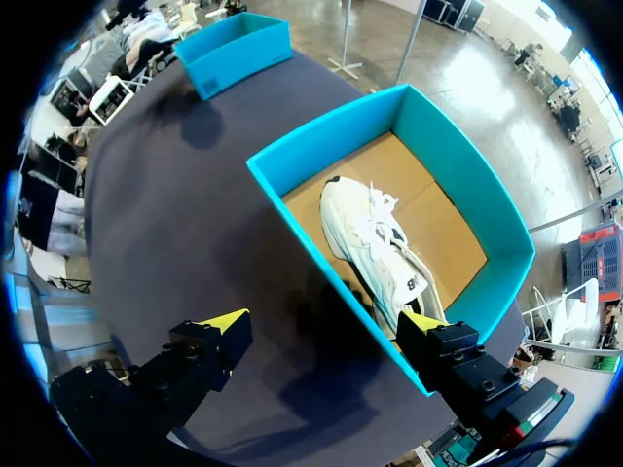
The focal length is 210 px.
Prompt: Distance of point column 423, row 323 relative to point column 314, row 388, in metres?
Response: 0.313 metres

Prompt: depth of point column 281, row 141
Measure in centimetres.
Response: Looks like 22.6 centimetres.

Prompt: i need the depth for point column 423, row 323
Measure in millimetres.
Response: About 97 millimetres.

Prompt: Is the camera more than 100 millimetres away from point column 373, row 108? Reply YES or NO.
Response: YES

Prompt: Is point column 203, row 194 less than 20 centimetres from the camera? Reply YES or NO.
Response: NO

